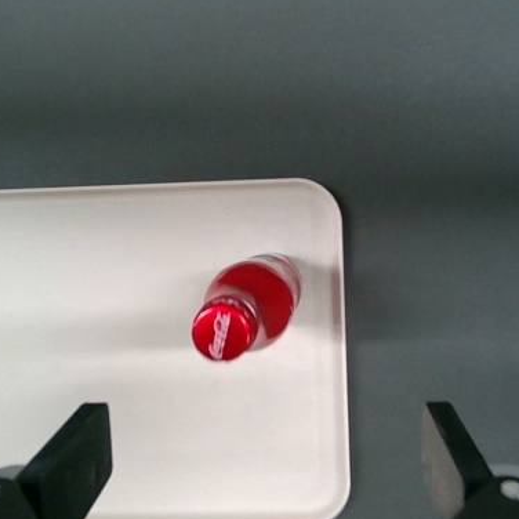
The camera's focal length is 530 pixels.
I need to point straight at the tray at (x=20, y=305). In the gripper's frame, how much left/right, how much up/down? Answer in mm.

It's 210 millimeters left and 41 millimeters down in the gripper's frame.

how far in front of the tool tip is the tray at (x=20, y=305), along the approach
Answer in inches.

Around 10.3 inches forward.

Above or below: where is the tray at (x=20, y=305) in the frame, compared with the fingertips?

In the frame, the tray at (x=20, y=305) is above the fingertips.

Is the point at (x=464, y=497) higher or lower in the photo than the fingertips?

In the photo, the point at (x=464, y=497) appears lower than the fingertips.

